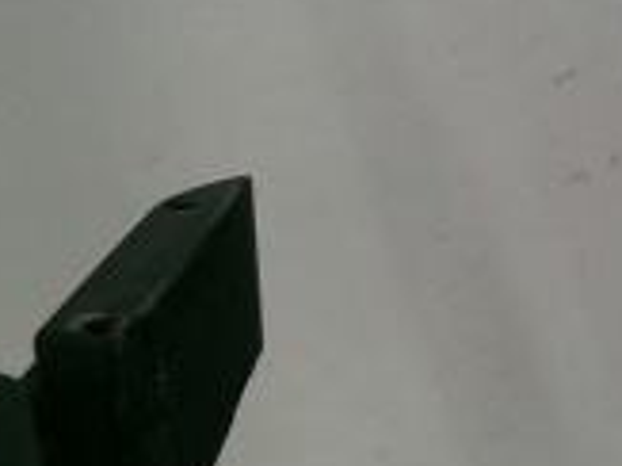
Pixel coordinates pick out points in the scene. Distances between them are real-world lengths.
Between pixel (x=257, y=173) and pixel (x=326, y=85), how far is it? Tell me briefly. Straight line: 1.1 inches.
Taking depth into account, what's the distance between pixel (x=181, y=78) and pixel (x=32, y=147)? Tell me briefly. That's roughly 1.6 inches.
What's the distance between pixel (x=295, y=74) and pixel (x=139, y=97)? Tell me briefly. About 1.6 inches apart.
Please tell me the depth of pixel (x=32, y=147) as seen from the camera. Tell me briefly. Close to 8.8 inches.
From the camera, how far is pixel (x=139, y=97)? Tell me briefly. It's about 8.7 inches away.
